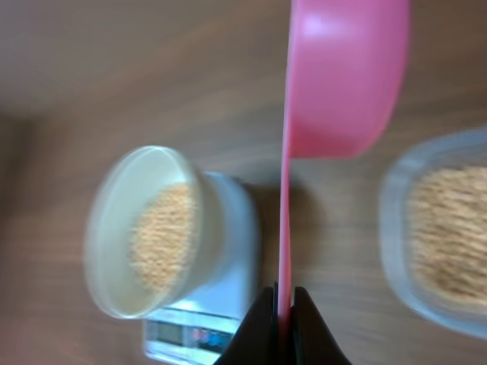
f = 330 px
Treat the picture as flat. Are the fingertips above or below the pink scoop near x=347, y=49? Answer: below
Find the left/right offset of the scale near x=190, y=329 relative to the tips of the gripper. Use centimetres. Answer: 10.6 cm left
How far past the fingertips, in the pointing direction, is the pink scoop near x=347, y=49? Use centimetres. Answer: 2.6 cm
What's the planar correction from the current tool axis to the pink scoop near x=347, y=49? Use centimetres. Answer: 1.7 cm right, 6.7 cm up
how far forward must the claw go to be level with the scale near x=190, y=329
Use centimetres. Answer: 19.0 cm
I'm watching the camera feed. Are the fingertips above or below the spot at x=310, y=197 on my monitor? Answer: below
